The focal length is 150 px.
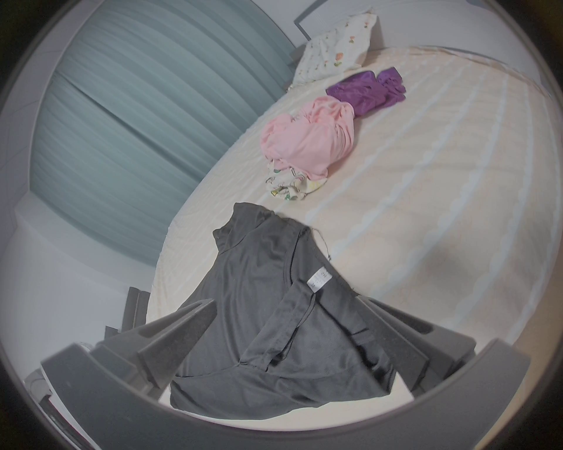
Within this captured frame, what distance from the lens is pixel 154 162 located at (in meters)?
1.176

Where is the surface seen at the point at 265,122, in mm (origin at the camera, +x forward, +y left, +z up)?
(791, 93, 608)

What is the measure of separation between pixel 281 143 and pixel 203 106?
1.353 m

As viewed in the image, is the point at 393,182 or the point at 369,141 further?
the point at 369,141

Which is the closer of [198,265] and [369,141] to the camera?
[369,141]

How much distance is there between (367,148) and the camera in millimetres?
241

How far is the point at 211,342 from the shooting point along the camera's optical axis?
0.257m

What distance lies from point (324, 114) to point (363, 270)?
276 millimetres

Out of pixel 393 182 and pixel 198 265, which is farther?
pixel 198 265

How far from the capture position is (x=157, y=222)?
158.3 cm

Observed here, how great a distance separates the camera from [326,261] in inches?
7.88

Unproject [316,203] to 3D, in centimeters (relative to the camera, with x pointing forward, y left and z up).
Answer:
(26.0, -6.3, 3.9)

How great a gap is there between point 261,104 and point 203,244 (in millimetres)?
1385

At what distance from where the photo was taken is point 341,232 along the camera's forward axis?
8.13 inches

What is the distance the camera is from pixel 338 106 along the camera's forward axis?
24.2 cm

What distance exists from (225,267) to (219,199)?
0.361 meters

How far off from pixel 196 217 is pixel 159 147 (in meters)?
1.077

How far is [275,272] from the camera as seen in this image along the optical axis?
0.243 metres

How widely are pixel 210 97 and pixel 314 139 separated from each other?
1.426 meters

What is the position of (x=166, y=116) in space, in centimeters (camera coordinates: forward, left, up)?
(96.6, 102.6, 98.2)

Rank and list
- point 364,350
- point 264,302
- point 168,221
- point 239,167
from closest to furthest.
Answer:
point 364,350 → point 264,302 → point 239,167 → point 168,221

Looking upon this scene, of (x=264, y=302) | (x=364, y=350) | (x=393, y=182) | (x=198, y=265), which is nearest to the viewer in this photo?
(x=364, y=350)

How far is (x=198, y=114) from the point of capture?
41.95 inches
